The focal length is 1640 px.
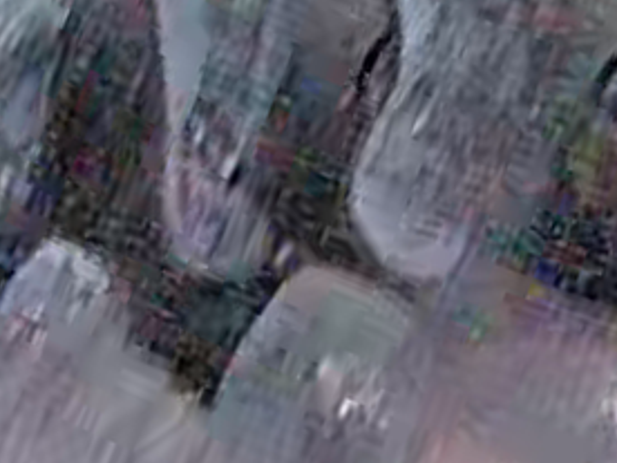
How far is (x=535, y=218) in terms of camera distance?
2.524ft

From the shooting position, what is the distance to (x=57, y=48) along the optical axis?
2.702ft

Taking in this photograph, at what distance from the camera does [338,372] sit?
693 millimetres

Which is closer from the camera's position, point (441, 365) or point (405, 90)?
point (441, 365)

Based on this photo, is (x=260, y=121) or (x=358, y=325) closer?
(x=358, y=325)

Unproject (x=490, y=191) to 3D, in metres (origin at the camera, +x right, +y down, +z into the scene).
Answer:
(0.085, -0.019, 0.772)

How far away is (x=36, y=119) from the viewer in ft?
2.64

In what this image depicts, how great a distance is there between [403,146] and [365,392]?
5.29 inches

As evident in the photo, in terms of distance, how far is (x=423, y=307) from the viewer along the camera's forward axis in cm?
72.4

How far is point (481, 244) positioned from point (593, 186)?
0.218 ft

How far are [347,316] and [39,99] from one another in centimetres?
20.8

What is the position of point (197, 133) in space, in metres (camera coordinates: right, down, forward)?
(-0.053, -0.047, 0.779)

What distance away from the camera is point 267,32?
838 millimetres

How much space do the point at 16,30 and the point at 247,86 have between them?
0.12 meters

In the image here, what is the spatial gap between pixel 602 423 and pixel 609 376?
24mm

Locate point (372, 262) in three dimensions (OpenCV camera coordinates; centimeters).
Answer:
(2.8, 1.4, 73.4)

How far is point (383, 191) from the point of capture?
754 mm

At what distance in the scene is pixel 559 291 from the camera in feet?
2.44

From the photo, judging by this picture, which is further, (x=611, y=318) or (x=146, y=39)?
(x=146, y=39)

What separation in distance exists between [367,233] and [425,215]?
3.1 centimetres

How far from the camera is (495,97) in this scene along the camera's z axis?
800 millimetres
